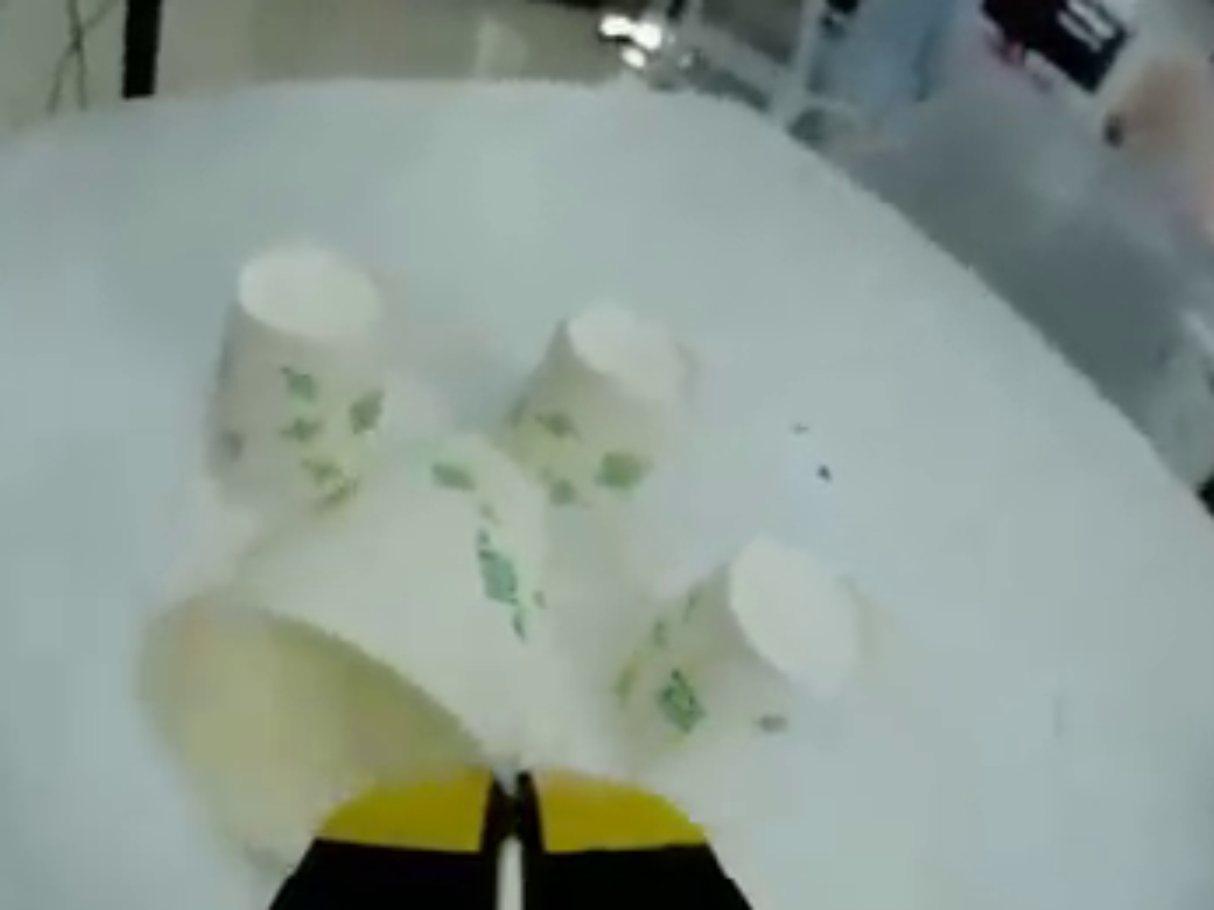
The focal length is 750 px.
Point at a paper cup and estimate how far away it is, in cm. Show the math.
Location: (593, 414)
Endpoints: (536, 376), (663, 448)
Apparent size = √((663 − 536)² + (448 − 376)²) = 146 px
Real size ≈ 5.2 cm
Distance = focal length × real size ÷ apparent size = 750 × 5.2 ÷ 146 = 26.7 cm
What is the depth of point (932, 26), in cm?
175.0
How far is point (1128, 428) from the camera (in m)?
0.65
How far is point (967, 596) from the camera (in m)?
0.35
